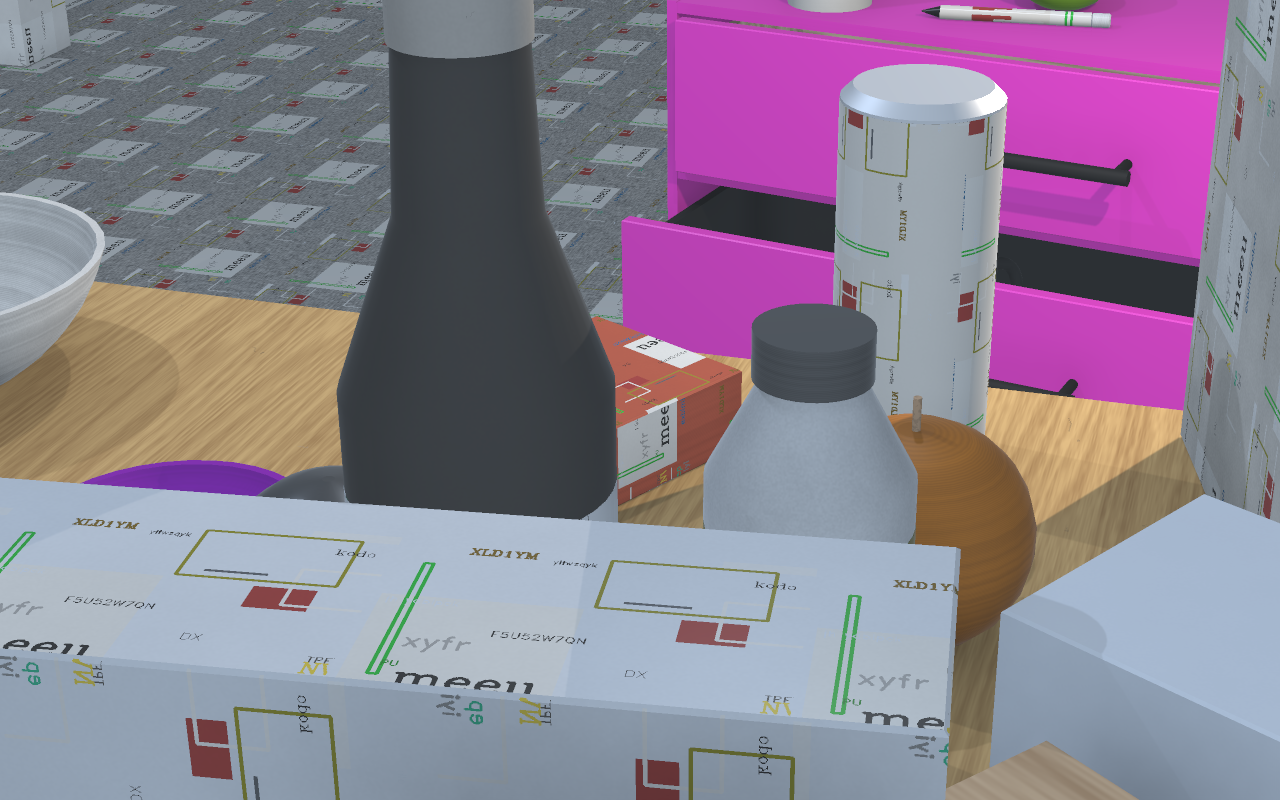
Q1. depth check: the point at (232, 781) vs the point at (1193, 437), which is farther
A1. the point at (1193, 437)

Q2. how far apart the point at (1237, 320) and the can near (922, 230)
Use inches.
A2. about 4.0 in

Q3. Find the depth of the can near (922, 230). Use inches.
A3. about 25.7 in

Q4. Depth of the point at (997, 593) from the viewer in inches?
A4. about 22.8 in

